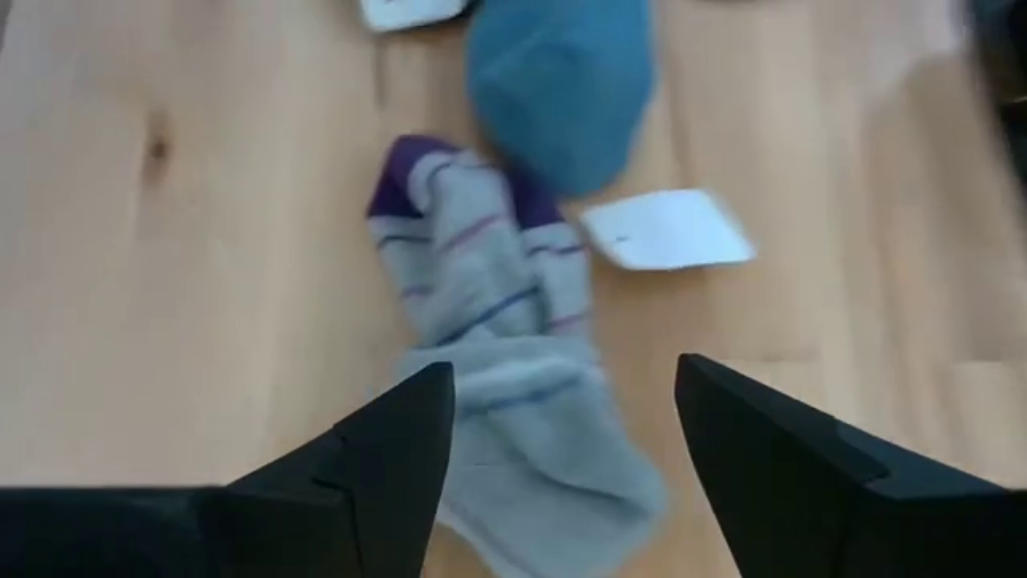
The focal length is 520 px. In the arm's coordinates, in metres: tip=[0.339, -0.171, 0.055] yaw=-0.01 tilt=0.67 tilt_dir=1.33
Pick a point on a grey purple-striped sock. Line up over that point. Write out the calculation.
Grey purple-striped sock: at (499, 370)
Going straight down, the gripper lands at: (557, 389)
Gap right in the image ≈ -0.013 m
Gap up in the image ≈ 0.005 m
Image right, in the arm's axes = (cos(yaw), sin(yaw)) = (cos(-0.01), sin(-0.01)) = (1.000, -0.010)
Image up, in the arm's axes = (-sin(yaw), cos(yaw)) = (0.010, 1.000)
Move = gap right × image right + gap up × image up = -0.013 × (1.000, -0.010) + 0.005 × (0.010, 1.000) = (-0.013, 0.005) m
New position = tip + move = (0.339, -0.171) + (-0.013, 0.005) = (0.326, -0.166) m
Length of the move = √((-0.013)² + 0.005²) = 0.014 m
Lined up to begin with (within 0.02 m)? 0.014 < 0.02, so yes
